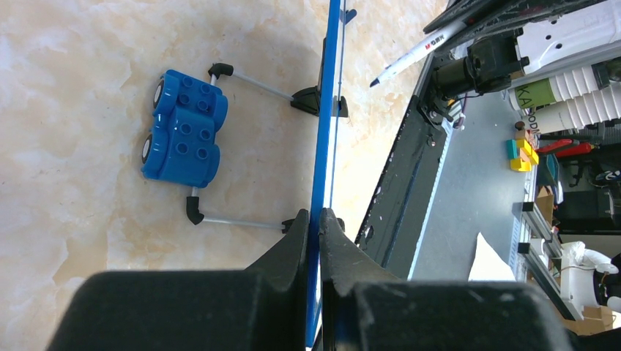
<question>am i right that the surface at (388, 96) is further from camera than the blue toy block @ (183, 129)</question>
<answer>yes</answer>
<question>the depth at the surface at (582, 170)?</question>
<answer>The camera depth at the surface at (582, 170) is 277.3 centimetres.</answer>
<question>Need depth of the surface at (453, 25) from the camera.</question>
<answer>The surface at (453, 25) sits 21.2 centimetres from the camera.</answer>
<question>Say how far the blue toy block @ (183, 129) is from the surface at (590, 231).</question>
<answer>The straight-line distance between the blue toy block @ (183, 129) and the surface at (590, 231) is 354.3 centimetres.</answer>
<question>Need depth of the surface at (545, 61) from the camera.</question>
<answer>The depth of the surface at (545, 61) is 47.0 centimetres.</answer>
